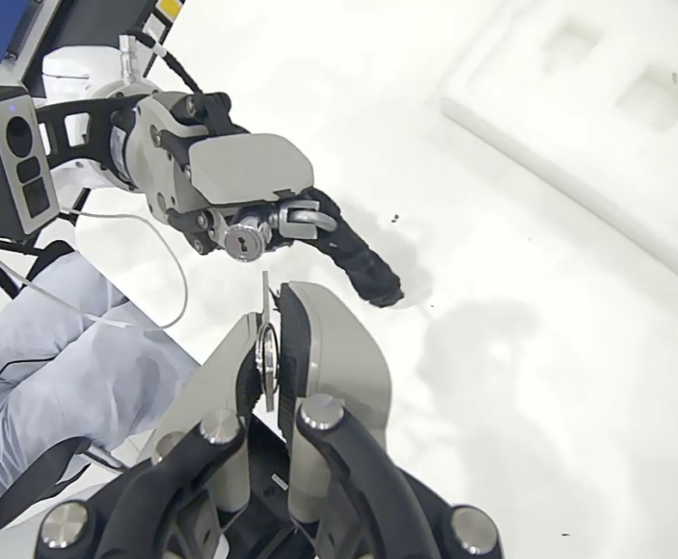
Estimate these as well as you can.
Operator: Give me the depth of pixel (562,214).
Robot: 43.3cm
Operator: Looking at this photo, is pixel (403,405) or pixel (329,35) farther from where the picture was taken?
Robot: pixel (329,35)
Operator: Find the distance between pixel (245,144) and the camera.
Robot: 19.7cm
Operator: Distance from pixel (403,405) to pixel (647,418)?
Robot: 22.2cm
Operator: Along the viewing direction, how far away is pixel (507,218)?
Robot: 44.8cm
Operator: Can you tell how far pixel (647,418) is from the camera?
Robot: 38.6cm
